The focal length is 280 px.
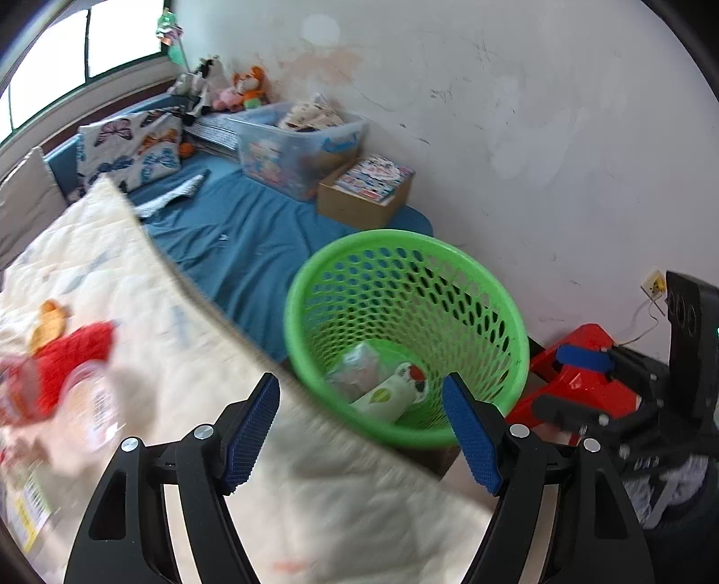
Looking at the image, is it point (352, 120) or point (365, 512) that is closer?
point (365, 512)

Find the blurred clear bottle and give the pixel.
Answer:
(97,407)

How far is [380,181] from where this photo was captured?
0.80m

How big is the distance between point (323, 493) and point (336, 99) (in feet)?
3.58

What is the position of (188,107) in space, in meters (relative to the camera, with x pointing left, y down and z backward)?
(0.904, -1.053, -0.971)

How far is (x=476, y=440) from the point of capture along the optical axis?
79 mm

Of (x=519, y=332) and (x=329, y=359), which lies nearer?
(x=519, y=332)

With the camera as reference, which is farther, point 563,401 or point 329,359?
point 329,359

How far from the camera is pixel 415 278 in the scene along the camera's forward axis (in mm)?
400

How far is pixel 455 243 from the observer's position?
2.965 feet

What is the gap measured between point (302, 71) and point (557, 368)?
1473 mm

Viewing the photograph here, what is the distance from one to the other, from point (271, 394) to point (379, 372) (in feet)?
1.12

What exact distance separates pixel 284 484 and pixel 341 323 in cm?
29.7

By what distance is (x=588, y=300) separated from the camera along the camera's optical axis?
67.5 centimetres

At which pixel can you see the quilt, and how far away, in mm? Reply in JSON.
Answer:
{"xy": [148, 324], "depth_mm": 188}

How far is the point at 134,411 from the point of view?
0.472 feet

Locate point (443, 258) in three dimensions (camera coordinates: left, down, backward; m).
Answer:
(-0.117, -0.064, -0.362)

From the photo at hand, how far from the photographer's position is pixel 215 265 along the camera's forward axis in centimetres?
64.1

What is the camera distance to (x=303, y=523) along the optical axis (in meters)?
0.13
